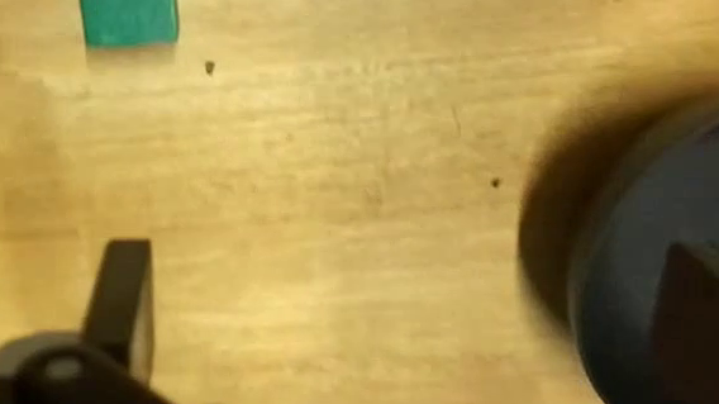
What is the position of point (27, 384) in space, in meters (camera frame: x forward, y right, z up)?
(0.106, -0.039, -0.022)

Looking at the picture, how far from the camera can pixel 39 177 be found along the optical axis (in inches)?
13.63

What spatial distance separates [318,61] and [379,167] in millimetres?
48

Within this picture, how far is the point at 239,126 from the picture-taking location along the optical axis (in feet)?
1.153

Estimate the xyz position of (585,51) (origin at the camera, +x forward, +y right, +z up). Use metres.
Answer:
(0.361, 0.082, 0.056)

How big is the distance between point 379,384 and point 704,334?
25.3cm

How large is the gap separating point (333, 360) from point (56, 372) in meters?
0.286

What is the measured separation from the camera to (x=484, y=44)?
0.354 m

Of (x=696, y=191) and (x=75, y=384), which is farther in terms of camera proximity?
(x=696, y=191)

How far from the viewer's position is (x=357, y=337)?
0.387 m

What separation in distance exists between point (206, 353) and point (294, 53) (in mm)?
129

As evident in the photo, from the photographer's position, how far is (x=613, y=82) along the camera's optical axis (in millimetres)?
366

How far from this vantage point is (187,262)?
366 mm

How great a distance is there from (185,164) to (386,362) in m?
0.120

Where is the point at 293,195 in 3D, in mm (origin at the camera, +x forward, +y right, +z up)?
(363, -27, 2)

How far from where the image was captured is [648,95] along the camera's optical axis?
1.212 ft

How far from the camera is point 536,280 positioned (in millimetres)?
389

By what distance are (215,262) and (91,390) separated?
26.4 centimetres

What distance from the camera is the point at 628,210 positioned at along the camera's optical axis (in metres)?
0.374
